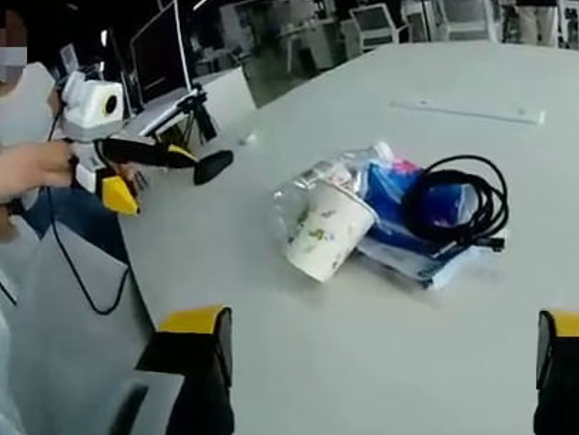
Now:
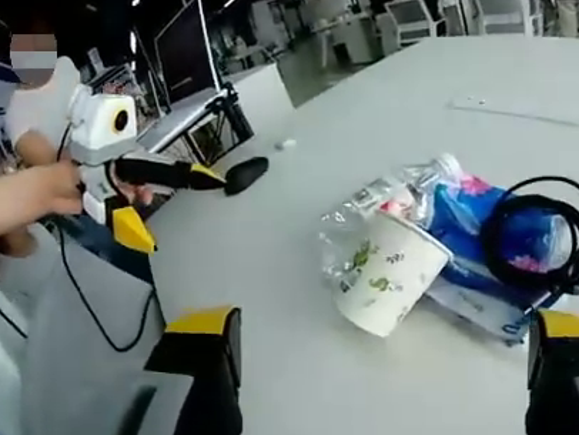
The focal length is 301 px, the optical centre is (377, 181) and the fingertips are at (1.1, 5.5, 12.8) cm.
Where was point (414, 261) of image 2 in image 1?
[345, 217]
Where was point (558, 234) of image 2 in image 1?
[467, 198]
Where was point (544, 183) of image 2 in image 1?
[459, 161]
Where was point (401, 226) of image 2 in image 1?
[336, 191]
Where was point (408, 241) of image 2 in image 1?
[339, 201]
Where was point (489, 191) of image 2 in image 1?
[417, 171]
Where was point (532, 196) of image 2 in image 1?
[448, 170]
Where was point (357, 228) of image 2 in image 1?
[302, 199]
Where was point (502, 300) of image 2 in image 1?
[419, 252]
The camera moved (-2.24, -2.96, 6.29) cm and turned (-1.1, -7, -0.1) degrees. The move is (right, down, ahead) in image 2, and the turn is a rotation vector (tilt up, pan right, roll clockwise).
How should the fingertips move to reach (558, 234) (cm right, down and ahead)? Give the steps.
Match in image 1: (467, 198)
Lens distortion: too large to triangulate
Depth ≈ 20.1 cm
Right of the camera ≈ 14.0 cm
Down from the camera ≈ 4.1 cm
Offset = (right, down, depth) - fingertips = (14.0, 4.1, 20.1) - (1.1, 5.5, 12.8) = (12.9, -1.4, 7.3) cm
Between the fingers? no
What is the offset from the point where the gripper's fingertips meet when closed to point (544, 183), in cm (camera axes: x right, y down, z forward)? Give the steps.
Match in image 1: (459, 161)
Lens distortion: too large to triangulate
Depth ≈ 30.4 cm
Right of the camera ≈ 18.9 cm
Down from the camera ≈ 0.2 cm
Offset = (right, down, depth) - fingertips = (18.9, 0.2, 30.4) - (1.1, 5.5, 12.8) = (17.8, -5.3, 17.6) cm
Between the fingers? no
